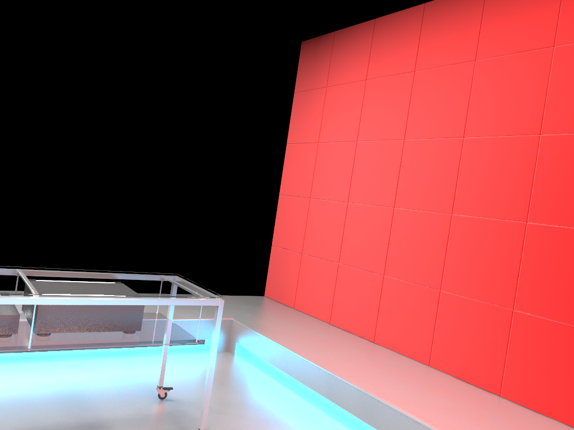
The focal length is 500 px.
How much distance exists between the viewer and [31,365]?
9.57ft

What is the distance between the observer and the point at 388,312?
3554 millimetres

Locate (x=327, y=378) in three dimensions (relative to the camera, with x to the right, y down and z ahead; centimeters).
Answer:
(23, 93, 282)

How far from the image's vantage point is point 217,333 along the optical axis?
2.26m

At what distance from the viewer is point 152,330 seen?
2310 mm

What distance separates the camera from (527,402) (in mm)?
2689

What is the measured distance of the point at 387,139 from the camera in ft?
12.3

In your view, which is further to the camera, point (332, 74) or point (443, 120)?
point (332, 74)

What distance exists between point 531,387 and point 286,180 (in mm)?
2774

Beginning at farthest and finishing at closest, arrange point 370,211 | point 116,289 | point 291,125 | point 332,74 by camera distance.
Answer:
point 291,125 → point 332,74 → point 370,211 → point 116,289

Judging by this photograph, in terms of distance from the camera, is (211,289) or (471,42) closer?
(471,42)

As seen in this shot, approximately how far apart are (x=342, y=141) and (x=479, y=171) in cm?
134

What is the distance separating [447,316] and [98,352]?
2.29 m

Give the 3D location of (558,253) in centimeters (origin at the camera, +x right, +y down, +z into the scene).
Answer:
(144, 20, 265)

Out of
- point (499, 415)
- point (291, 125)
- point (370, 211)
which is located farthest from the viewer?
point (291, 125)

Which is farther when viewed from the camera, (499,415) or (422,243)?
(422,243)

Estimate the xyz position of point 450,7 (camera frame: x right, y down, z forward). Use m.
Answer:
(1.12, -1.42, 3.41)

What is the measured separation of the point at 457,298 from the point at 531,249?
56cm

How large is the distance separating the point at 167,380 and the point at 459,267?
1.93 metres

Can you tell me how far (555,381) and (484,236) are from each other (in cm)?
87

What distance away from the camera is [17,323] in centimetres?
192

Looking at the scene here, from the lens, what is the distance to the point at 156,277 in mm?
2496

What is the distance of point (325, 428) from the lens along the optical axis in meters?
2.65
